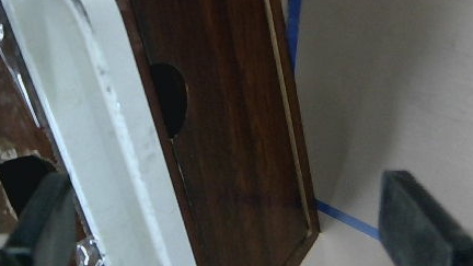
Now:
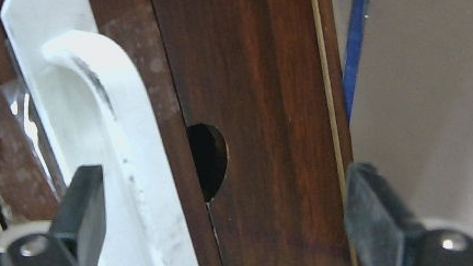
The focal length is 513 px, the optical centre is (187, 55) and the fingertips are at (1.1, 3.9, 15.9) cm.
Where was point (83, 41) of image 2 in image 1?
out of view
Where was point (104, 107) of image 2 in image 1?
[82, 21]
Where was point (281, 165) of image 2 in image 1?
[236, 108]
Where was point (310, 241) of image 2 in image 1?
[264, 181]
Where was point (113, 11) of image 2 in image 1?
out of view
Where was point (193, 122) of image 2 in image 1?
[155, 61]
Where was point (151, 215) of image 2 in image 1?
[127, 123]
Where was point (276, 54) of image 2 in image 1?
[226, 3]
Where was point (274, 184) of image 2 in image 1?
[230, 125]
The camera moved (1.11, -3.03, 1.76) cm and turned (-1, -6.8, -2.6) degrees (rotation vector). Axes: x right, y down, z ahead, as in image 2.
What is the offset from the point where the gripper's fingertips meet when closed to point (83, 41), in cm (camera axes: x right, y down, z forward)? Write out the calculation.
Match in image 1: out of view, so can't triangulate
Estimated depth ≈ 15.8 cm
Right of the camera = (x − centre x) × depth / focal length = (83 − 187) × 15.8 / 513 = -3.2 cm
Down from the camera = (y − centre y) × depth / focal length = (41 − 55) × 15.8 / 513 = -0.4 cm
Offset = (right, down, depth) − fingertips = (-3.2, -0.4, 15.8) − (1.1, 3.9, 15.9) = (-4.3, -4.3, -0.1) cm
Between the fingers? no
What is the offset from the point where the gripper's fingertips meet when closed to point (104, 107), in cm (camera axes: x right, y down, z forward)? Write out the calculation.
Match in image 1: (82, 21)
Lens distortion: small
Without the rotation = (82, 21) rotated by (1, 6.8, 2.6) degrees = (146, 9)
Parallax in y = 9 − 107 = -98 px
Pixels from centre = 9 − 55 = -46 px
Depth = (focal length × move down − pixels from centre × move ahead) / parallax = (513 × (-3.03) − (-46) × 1.76) / (-98) = (-1554.39 − (-80.96)) / (-98) = -1473.43 / (-98) = 15.0 cm
Right of the camera = (x − centre x) × depth / focal length = (104 − 187) × 15.0 / 513 = -2.4 cm
Down from the camera = (y − centre y) × depth / focal length = (107 − 55) × 15.0 / 513 = 1.5 cm
Offset = (right, down, depth) − fingertips = (-2.4, 1.5, 15.0) − (1.1, 3.9, 15.9) = (-3.5, -2.4, -0.9) cm
Between the fingers? no
